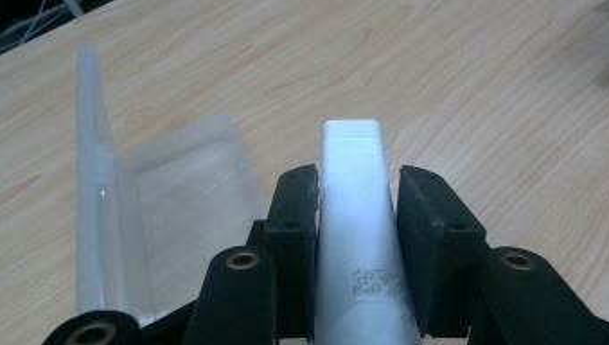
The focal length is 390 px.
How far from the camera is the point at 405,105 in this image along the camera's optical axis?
0.25 metres

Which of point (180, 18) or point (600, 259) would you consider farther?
point (180, 18)

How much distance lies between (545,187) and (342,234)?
0.15m

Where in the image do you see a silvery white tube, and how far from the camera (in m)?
(354,241), 0.092 m

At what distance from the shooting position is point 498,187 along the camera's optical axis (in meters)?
0.20

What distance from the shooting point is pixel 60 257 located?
0.733ft

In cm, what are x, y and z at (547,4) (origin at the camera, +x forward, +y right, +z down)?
(28.4, 18.0, -12.5)

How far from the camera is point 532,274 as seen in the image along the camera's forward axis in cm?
6.6

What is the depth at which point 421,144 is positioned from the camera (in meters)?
0.23

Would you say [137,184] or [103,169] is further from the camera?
[137,184]

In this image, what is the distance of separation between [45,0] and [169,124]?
5.537 ft

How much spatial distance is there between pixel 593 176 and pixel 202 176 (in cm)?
21.6

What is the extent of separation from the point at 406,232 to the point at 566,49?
239 mm

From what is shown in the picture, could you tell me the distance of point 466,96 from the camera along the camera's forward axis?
242 millimetres

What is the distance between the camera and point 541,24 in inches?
10.71

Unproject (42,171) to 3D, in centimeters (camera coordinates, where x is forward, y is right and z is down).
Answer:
(27.1, -17.8, 0.0)

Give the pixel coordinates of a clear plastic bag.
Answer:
(164, 205)

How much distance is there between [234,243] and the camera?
207mm

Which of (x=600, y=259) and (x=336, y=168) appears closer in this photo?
(x=336, y=168)
